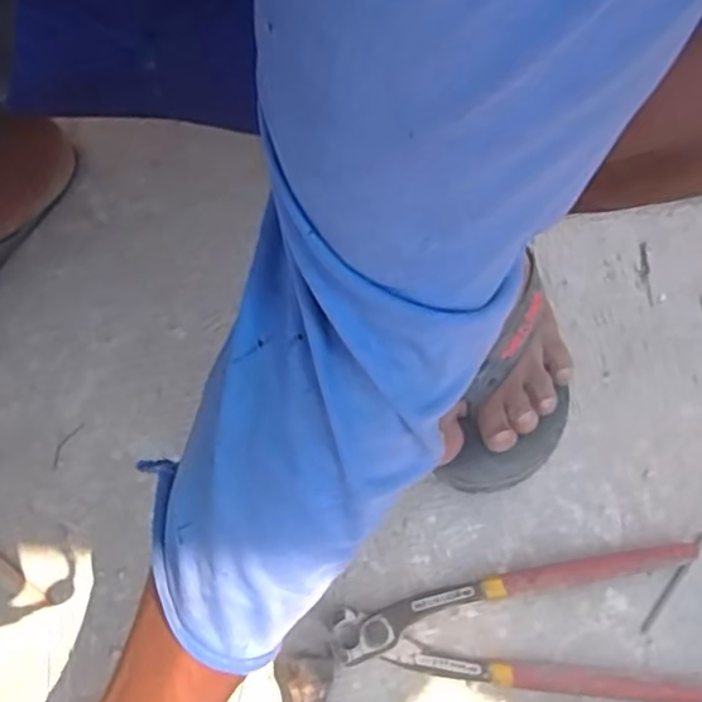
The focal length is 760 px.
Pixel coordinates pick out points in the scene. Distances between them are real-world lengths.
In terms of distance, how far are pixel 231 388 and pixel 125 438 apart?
0.25 m

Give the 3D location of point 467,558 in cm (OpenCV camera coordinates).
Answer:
(7.0, 12.7, 44.7)

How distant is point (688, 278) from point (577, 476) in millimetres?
169

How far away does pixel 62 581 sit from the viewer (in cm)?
42.8

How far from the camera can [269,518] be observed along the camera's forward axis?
240 millimetres

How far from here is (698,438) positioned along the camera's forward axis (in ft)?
1.60

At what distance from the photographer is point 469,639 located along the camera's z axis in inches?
16.65

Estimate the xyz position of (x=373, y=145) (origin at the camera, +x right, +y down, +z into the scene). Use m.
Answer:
(0.004, -0.042, 0.166)

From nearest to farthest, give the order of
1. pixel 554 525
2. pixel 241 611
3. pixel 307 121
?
pixel 307 121 < pixel 241 611 < pixel 554 525

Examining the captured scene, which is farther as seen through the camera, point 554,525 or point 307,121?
point 554,525

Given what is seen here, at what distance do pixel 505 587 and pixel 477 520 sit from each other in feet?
0.16

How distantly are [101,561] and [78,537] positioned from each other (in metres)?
0.02

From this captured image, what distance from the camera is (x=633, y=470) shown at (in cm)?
47.5

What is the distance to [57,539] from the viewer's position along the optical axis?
17.30 inches

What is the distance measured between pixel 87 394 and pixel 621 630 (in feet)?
1.18

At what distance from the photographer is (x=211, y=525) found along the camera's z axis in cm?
24.7

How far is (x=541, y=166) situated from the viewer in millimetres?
179

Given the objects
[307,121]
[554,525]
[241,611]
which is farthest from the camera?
[554,525]

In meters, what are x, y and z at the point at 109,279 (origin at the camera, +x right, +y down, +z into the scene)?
(-0.167, -0.047, 0.524)

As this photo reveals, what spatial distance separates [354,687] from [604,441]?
0.721ft

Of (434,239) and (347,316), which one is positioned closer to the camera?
(434,239)

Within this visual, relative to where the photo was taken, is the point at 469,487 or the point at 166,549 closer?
the point at 166,549

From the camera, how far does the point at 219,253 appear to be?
53.6cm
